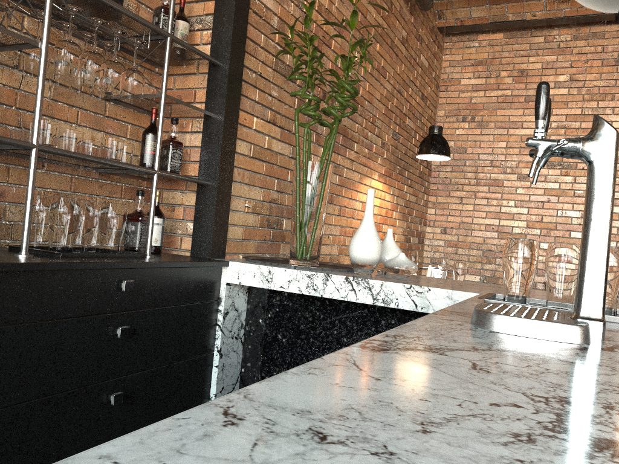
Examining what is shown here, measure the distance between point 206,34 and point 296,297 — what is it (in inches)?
53.3

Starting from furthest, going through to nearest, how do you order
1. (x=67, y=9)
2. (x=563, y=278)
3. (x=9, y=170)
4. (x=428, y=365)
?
(x=9, y=170) → (x=67, y=9) → (x=563, y=278) → (x=428, y=365)

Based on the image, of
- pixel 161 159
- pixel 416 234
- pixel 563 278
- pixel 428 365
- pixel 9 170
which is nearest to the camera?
pixel 428 365

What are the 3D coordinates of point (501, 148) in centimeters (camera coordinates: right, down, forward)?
(214, -93, 597)

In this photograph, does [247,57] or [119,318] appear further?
[247,57]

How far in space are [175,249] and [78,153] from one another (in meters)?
0.88

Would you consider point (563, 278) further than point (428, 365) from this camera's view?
Yes

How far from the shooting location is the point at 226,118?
255cm

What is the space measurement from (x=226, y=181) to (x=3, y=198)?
95cm

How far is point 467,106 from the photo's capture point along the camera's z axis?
6153 mm

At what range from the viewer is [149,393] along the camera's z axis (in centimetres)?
212

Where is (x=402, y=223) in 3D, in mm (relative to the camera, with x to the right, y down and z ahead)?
(931, -82, 5380)

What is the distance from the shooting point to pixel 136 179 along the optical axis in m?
2.62

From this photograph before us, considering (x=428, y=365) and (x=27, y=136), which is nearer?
(x=428, y=365)

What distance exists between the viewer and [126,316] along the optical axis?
77.7 inches

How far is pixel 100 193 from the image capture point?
2.42 metres

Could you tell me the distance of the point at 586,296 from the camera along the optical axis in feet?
3.64

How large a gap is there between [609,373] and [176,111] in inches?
91.8

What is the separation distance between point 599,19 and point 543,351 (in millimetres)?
5640

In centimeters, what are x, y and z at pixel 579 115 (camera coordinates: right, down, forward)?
(284, -123, 565)

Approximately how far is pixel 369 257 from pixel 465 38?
4693 mm

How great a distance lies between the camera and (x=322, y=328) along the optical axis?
2.48 m

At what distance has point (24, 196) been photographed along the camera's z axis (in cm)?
210
